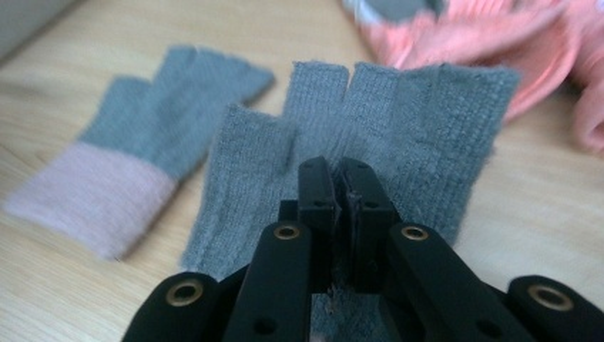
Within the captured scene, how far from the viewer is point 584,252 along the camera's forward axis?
13.8 cm

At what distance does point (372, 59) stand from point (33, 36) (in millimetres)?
309

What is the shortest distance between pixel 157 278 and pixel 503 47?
203 mm

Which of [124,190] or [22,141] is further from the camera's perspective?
[22,141]

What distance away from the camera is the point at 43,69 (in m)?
0.26

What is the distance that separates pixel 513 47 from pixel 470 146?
0.309 feet

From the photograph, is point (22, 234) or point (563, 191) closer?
point (563, 191)

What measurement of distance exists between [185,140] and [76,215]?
67 millimetres

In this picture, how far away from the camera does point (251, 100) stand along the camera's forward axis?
8.36 inches

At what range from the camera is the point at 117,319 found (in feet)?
0.48

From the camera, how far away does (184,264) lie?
0.489 ft

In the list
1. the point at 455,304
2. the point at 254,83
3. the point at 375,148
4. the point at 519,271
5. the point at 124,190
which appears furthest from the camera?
the point at 254,83

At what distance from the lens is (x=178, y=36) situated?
0.26 meters

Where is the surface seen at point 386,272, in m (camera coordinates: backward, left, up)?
(-0.073, -0.020, -0.024)

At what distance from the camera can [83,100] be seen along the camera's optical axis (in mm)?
234

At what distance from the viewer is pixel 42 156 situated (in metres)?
0.21

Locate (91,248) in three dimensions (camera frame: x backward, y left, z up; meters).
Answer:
(-0.147, 0.100, -0.037)
